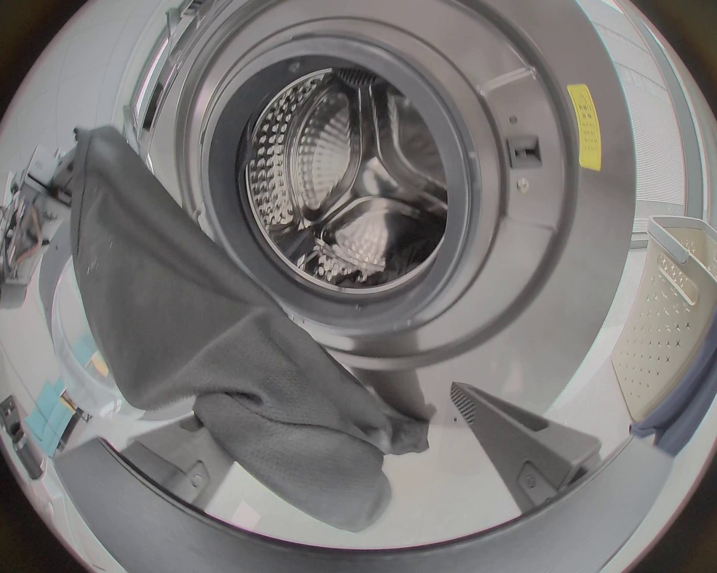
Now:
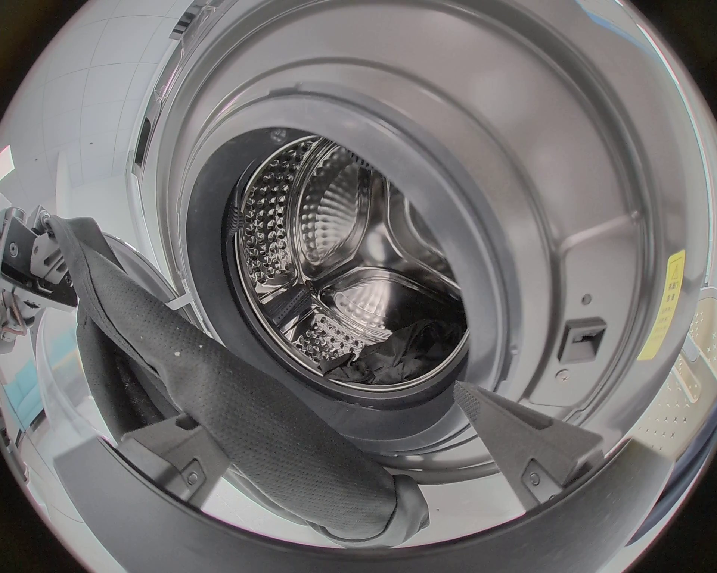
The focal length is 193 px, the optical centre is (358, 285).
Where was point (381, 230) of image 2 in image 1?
[374, 165]
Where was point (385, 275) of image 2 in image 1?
[383, 204]
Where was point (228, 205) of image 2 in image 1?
[242, 139]
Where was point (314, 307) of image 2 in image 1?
[318, 249]
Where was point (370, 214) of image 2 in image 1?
[362, 152]
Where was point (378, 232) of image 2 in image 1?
[371, 169]
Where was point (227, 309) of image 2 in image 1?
[242, 235]
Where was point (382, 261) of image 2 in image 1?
[378, 194]
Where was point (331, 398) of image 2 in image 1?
[340, 304]
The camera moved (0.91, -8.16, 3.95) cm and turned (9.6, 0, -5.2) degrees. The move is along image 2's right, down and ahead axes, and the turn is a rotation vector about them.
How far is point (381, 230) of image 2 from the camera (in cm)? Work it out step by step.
Same point in image 1: (374, 165)
Lens distortion: too large to triangulate
Depth by eye ≈ 35.3 cm
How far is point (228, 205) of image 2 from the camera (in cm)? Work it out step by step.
Same point in image 1: (242, 139)
Lens distortion: too large to triangulate
Depth by eye ≈ 18.3 cm
